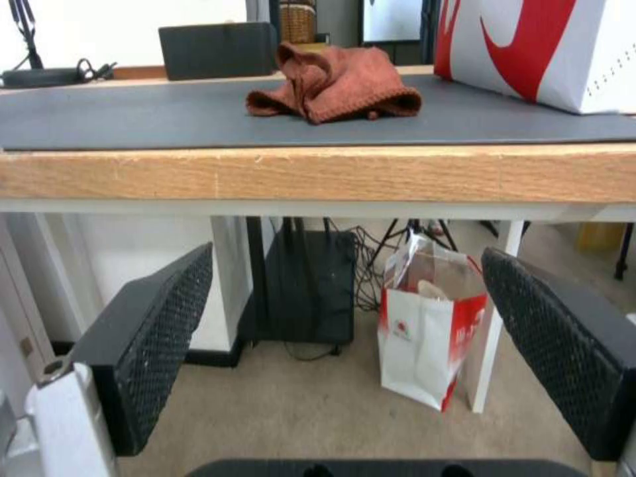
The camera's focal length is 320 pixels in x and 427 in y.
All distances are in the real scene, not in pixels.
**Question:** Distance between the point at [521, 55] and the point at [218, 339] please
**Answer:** 1058 mm

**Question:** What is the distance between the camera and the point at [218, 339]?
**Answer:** 1114 mm

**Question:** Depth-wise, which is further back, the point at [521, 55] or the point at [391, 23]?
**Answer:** The point at [391, 23]

